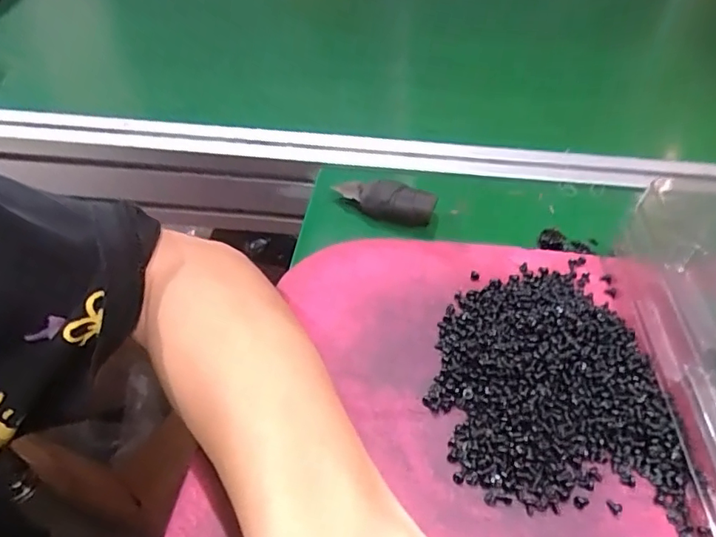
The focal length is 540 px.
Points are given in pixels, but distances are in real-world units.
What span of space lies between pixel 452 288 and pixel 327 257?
3.22 inches

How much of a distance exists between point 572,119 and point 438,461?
101.5 cm

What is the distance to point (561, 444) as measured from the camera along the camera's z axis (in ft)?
0.805

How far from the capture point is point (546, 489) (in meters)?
0.234

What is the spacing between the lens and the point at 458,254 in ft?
1.110

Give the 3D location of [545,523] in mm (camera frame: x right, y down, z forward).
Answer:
(80, 109, 227)

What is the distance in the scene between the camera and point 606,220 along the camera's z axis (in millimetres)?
374

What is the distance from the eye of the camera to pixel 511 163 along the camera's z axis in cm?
42.5

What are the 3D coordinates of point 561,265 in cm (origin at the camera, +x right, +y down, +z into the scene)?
(12.5, -0.2, 32.7)

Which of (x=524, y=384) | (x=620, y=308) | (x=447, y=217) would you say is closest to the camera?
(x=524, y=384)

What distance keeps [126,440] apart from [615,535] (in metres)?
0.761

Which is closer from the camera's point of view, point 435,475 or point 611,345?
point 435,475

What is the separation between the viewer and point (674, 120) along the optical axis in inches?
40.06

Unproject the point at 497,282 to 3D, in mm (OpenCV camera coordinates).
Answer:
(81, 8, 311)

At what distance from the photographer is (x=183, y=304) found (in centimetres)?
24.8

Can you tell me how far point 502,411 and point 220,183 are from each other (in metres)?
0.318

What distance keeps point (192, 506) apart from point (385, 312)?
13.7cm

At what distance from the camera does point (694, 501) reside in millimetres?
229

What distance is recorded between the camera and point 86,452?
0.793 m

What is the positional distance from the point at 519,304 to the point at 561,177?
161 millimetres

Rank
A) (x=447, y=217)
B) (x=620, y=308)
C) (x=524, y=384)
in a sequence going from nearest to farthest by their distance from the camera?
(x=524, y=384)
(x=620, y=308)
(x=447, y=217)

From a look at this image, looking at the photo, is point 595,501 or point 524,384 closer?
point 595,501
